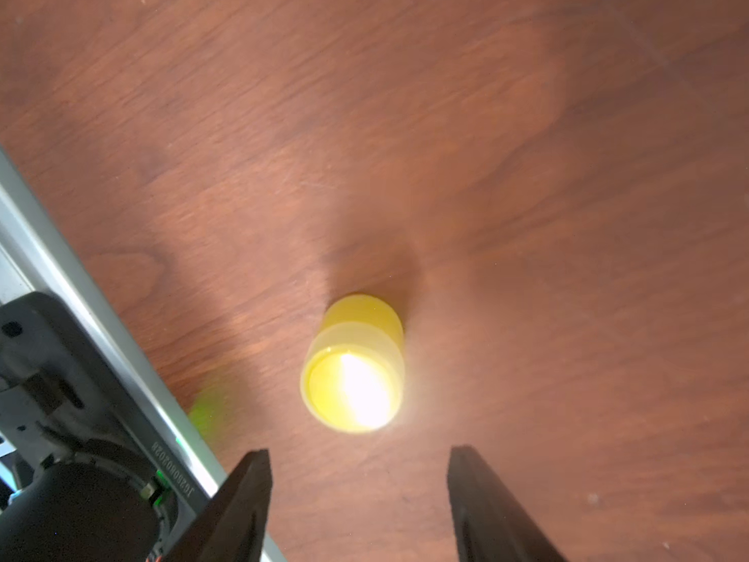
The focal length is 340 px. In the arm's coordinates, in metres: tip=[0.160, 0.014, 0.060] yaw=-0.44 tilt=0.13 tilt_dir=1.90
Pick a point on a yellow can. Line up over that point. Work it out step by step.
Yellow can: pixel (354, 369)
Spot straight below the gripper: (368, 411)
Offset right in the picture: about -0.005 m
Offset up in the picture: about 0.014 m
Picture right, in the arm's axes = (cos(yaw), sin(yaw)) = (cos(-0.44), sin(-0.44)) = (0.905, -0.426)
Picture up, in the arm's axes = (-sin(yaw), cos(yaw)) = (0.426, 0.905)
Move = offset right * picture right + offset up * picture up = -0.005 * (0.905, -0.426) + 0.014 * (0.426, 0.905) = (0.001, 0.015) m
Goal = tip + move = (0.160, 0.014) + (0.001, 0.015) = (0.161, 0.029) m
Distance to move = sqrt(0.001^2 + 0.015^2) = 0.015 m
Lined up already (within 0.02 m)? 0.015 < 0.02, so yes
